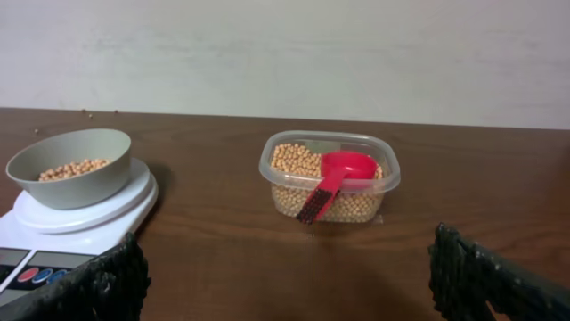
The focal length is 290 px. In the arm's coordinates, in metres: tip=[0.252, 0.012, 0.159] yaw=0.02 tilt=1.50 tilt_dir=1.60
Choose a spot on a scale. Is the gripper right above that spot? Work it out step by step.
Scale: at (52, 239)
Going straight down, the gripper lands: below the picture
Error right in the picture ≈ -0.236 m
Error up in the picture ≈ 0.147 m
Picture right, in the arm's axes = (cos(yaw), sin(yaw)) = (cos(0.02), sin(0.02)) = (1.000, 0.020)
Picture up, in the arm's axes = (-sin(yaw), cos(yaw)) = (-0.020, 1.000)
Move = error right × picture right + error up × picture up = -0.236 × (1.000, 0.020) + 0.147 × (-0.020, 1.000) = (-0.239, 0.142) m
Goal = tip + move = (0.252, 0.012) + (-0.239, 0.142) = (0.013, 0.154) m
Distance to move = √((-0.239)² + 0.142²) = 0.278 m
Lined up (within 0.02 m)? 0.278 ≥ 0.02, so no
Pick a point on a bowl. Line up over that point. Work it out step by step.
Bowl: at (76, 192)
Going straight down, the gripper lands: below the picture
Error right in the picture ≈ -0.209 m
Error up in the picture ≈ 0.167 m
Picture right, in the arm's axes = (cos(yaw), sin(yaw)) = (cos(0.02), sin(0.02)) = (1.000, 0.020)
Picture up, in the arm's axes = (-sin(yaw), cos(yaw)) = (-0.020, 1.000)
Move = error right × picture right + error up × picture up = -0.209 × (1.000, 0.020) + 0.167 × (-0.020, 1.000) = (-0.212, 0.163) m
Goal = tip + move = (0.252, 0.012) + (-0.212, 0.163) = (0.040, 0.175) m
Distance to move = √((-0.212)² + 0.163²) = 0.267 m
Lined up before moving (within 0.02 m)? 0.267 ≥ 0.02, so no
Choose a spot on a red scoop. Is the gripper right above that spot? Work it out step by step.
Red scoop: at (337, 169)
Going straight down, the gripper lands: below the picture
Error right in the picture ≈ 0.056 m
Error up in the picture ≈ 0.197 m
Picture right, in the arm's axes = (cos(yaw), sin(yaw)) = (cos(0.02), sin(0.02)) = (1.000, 0.020)
Picture up, in the arm's axes = (-sin(yaw), cos(yaw)) = (-0.020, 1.000)
Move = error right × picture right + error up × picture up = 0.056 × (1.000, 0.020) + 0.197 × (-0.020, 1.000) = (0.052, 0.198) m
Goal = tip + move = (0.252, 0.012) + (0.052, 0.198) = (0.304, 0.210) m
Distance to move = √(0.052² + 0.198²) = 0.205 m
Lined up (within 0.02 m)? 0.205 ≥ 0.02, so no
